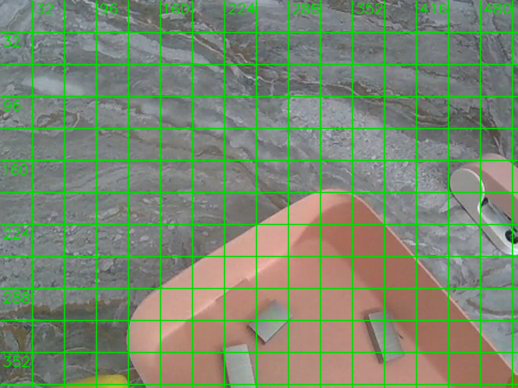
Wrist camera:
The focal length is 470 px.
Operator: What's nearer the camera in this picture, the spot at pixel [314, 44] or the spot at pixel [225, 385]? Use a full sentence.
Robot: Checking the spot at pixel [314, 44] against the spot at pixel [225, 385], the one with less depth is the spot at pixel [225, 385].
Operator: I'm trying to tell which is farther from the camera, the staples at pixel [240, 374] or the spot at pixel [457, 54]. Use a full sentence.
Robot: Seen from the camera, of the staples at pixel [240, 374] and the spot at pixel [457, 54] the further one is the spot at pixel [457, 54].
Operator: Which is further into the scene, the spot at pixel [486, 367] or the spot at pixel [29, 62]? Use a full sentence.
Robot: Between the spot at pixel [486, 367] and the spot at pixel [29, 62], the more distant from the lens is the spot at pixel [29, 62].
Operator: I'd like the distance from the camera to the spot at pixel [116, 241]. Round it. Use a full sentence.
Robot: From the lens, the spot at pixel [116, 241] is about 25 centimeters away.
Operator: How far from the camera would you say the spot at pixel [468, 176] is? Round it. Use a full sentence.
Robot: In camera coordinates, the spot at pixel [468, 176] has a depth of 28 centimeters.
